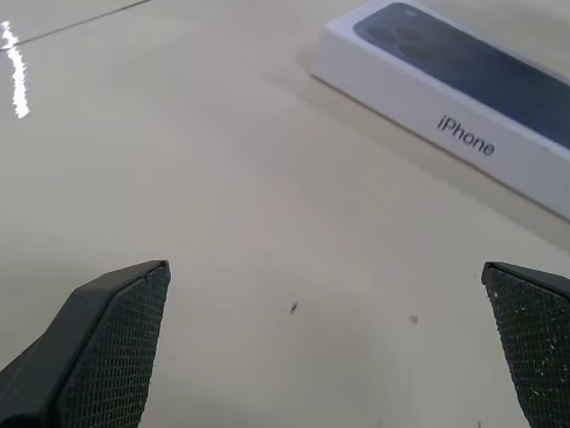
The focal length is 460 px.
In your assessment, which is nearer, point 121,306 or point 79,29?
point 121,306

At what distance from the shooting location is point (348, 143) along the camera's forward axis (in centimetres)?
21.9

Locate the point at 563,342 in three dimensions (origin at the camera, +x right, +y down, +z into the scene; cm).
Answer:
(4.5, 2.1, 7.3)

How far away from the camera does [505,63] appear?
0.815 ft

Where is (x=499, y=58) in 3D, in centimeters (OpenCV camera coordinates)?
(11.7, -8.5, 25.3)

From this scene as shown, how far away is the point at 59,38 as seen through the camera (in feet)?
0.74

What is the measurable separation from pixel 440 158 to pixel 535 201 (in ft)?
0.16

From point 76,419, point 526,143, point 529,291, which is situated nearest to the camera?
point 76,419

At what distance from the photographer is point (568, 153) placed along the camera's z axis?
0.20 m

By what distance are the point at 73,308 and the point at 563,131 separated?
219mm

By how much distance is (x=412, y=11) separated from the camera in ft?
0.87

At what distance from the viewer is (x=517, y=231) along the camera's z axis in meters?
0.21

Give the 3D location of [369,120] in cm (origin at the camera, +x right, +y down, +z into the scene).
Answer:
(4.3, -4.7, 23.6)

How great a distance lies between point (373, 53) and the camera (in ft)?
0.72

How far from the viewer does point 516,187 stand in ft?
0.71

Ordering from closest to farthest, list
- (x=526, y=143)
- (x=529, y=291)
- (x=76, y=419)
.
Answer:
(x=76, y=419), (x=529, y=291), (x=526, y=143)

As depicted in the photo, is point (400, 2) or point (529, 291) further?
point (400, 2)

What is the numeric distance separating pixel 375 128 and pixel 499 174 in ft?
0.21

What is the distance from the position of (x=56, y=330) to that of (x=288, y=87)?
19.5 centimetres

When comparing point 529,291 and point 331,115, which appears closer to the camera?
point 529,291

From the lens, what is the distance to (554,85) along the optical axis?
0.811ft
